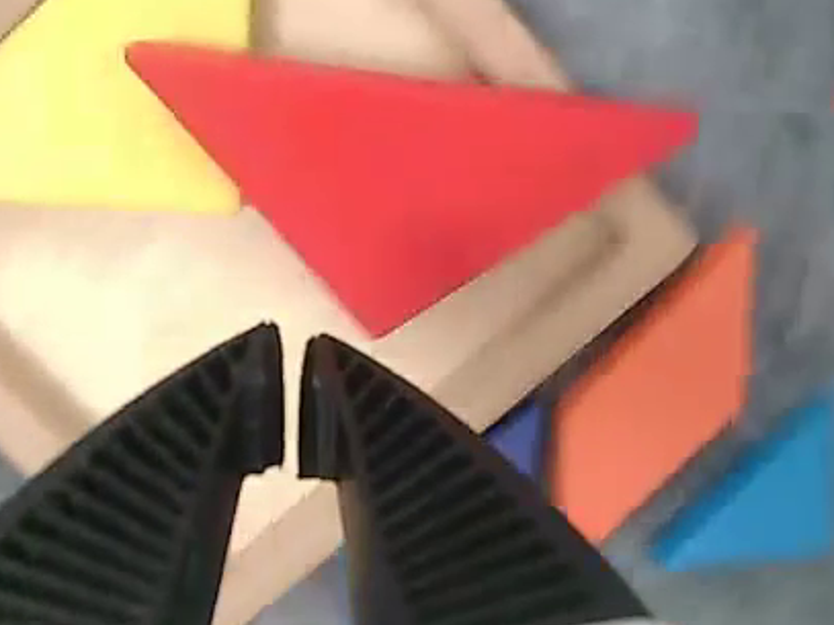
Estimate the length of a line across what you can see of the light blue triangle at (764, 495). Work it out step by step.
Actual span ~ 2.4 cm
Edges: (732, 462), (819, 554)
Span in the image = sqrt((819 - 732)**2 + (554 - 462)**2) = 127 px
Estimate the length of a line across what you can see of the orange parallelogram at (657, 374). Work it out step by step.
Actual span ~ 2.8 cm
Edges: (617, 328), (716, 440)
Span in the image = sqrt((716 - 617)**2 + (440 - 328)**2) = 149 px
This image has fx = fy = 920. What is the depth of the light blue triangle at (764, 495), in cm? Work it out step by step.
Depth = focal length * actual span / span in the image = 920 * 2.4 / 127 = 17.4 cm
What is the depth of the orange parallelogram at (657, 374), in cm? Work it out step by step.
Depth = focal length * actual span / span in the image = 920 * 2.8 / 149 = 17.3 cm
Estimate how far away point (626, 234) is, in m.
0.170
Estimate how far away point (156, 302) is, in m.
0.174
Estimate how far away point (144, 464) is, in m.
0.097
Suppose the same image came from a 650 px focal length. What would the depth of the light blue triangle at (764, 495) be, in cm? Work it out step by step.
Depth = focal length * actual span / span in the image = 650 * 2.4 / 127 = 12.3 cm
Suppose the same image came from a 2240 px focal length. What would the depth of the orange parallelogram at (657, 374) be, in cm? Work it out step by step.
Depth = focal length * actual span / span in the image = 2240 * 2.8 / 149 = 42.1 cm
